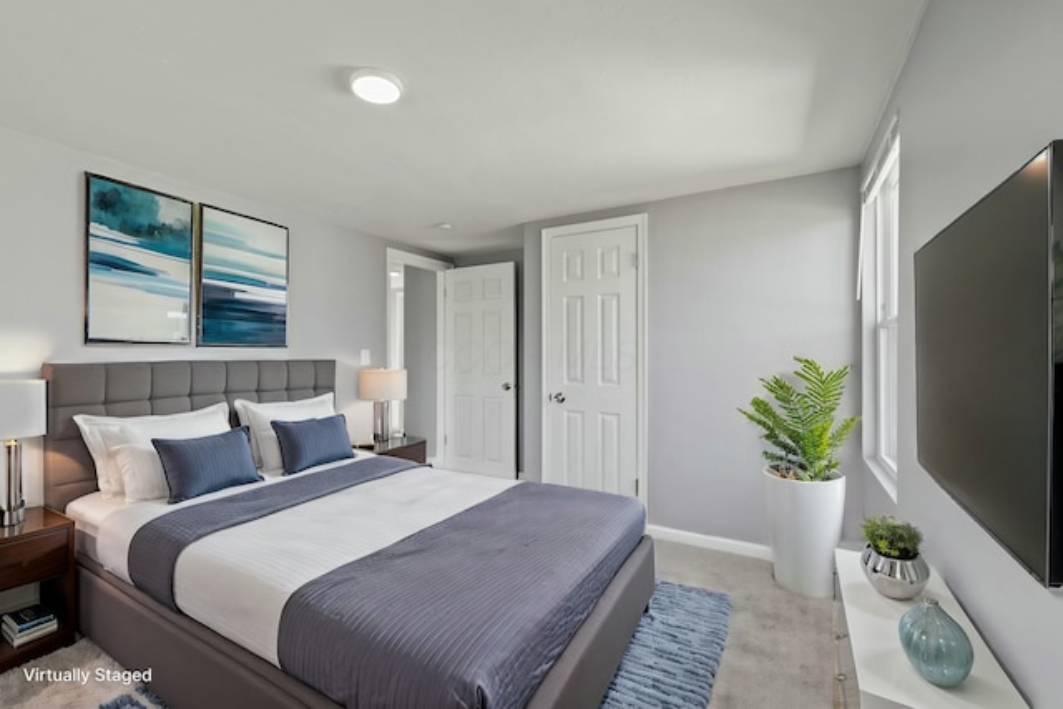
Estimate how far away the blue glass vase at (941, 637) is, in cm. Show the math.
Opposite edges: (905, 611), (966, 680)
Physical span: about 20.2 cm
Apparent span = sqrt((966 - 905)^2 + (680 - 611)^2) = 92 px
Focal length: about 470 px
Distance from the camera = focal length * physical span / apparent span = 470 * 20.2 / 92 = 103.2 cm
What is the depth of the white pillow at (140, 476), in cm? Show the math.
Opposite edges: (132, 443), (149, 500)
Physical span: about 28.2 cm
Apparent span = sqrt((149 - 132)^2 + (500 - 443)^2) = 59 px
Distance from the camera = focal length * physical span / apparent span = 470 * 28.2 / 59 = 224.6 cm
